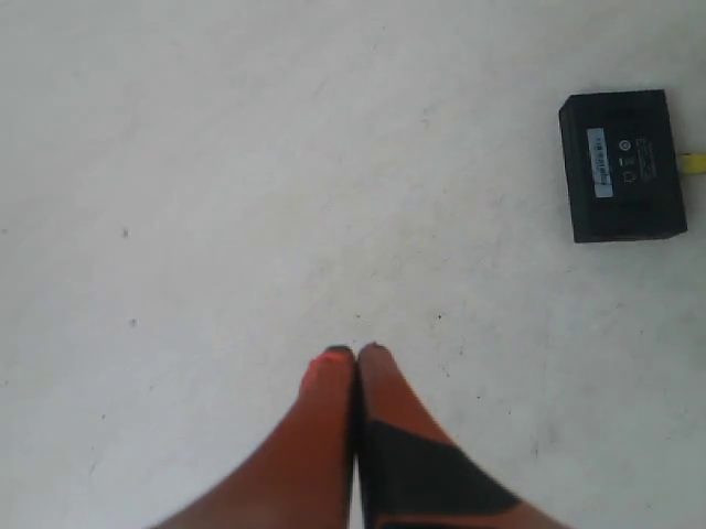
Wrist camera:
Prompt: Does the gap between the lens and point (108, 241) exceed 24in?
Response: No

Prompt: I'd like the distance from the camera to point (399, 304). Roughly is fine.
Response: 0.31m

